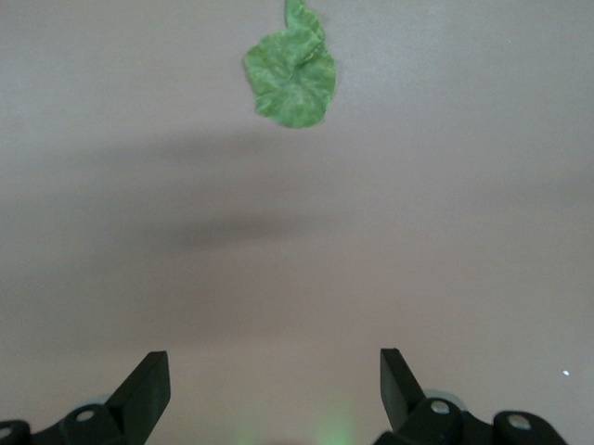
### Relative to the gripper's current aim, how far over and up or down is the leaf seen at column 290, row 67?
right 0.3cm and up 21.0cm

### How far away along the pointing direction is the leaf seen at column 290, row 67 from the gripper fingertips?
27.5cm

